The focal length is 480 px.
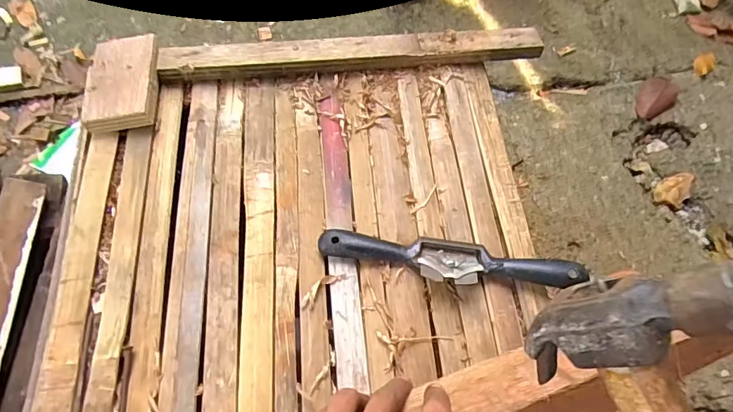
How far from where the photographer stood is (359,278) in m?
0.38

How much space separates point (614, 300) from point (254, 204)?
0.962ft

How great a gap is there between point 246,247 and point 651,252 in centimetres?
72.4

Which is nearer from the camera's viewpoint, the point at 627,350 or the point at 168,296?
the point at 627,350

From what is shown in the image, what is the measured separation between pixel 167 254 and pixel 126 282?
0.04m

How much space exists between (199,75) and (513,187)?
0.30 m

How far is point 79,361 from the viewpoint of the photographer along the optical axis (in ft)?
1.09

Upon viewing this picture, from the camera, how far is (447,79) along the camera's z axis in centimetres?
45.9

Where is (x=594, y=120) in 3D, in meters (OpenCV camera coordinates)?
(0.449, -0.169, 0.948)

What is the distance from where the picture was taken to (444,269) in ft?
1.18

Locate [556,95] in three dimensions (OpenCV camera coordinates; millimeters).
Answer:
(394, -230, 999)

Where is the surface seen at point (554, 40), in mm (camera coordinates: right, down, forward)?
(416, -366, 1063)

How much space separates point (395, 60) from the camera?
45.6 cm

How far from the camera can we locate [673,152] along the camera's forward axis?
932mm

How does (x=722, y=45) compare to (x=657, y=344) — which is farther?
(x=722, y=45)

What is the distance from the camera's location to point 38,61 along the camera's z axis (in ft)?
3.12

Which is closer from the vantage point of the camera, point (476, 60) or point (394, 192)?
point (394, 192)

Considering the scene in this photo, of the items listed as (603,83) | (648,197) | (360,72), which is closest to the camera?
(360,72)

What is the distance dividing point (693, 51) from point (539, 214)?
56.0cm

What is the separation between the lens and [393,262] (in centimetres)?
37.8

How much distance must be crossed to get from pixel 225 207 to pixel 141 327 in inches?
4.34

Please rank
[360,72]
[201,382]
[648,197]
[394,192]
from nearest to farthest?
1. [201,382]
2. [394,192]
3. [360,72]
4. [648,197]

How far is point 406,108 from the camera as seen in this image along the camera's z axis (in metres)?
0.45
